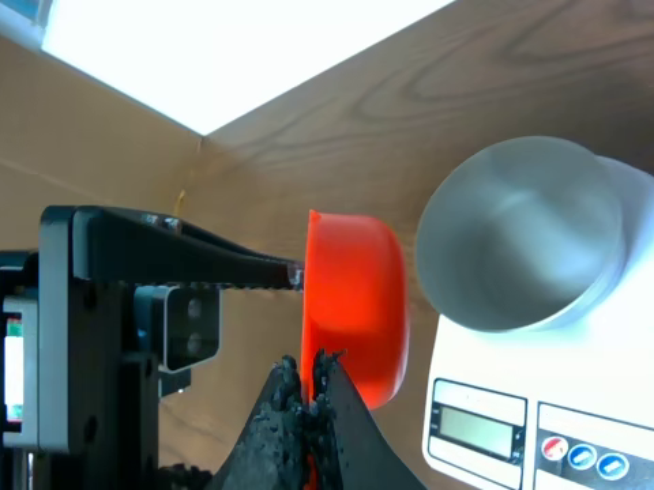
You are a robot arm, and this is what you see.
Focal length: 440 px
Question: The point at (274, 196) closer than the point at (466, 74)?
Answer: No.

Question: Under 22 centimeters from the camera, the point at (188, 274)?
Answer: Yes.

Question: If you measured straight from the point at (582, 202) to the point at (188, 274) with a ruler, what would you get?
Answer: 24.6 centimeters.

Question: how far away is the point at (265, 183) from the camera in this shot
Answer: 67.8 centimeters.

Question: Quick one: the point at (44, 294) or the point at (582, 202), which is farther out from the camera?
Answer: The point at (582, 202).

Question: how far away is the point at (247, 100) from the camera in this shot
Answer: 78.7 centimeters.

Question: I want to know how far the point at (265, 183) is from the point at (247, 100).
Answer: 20.4 centimeters.

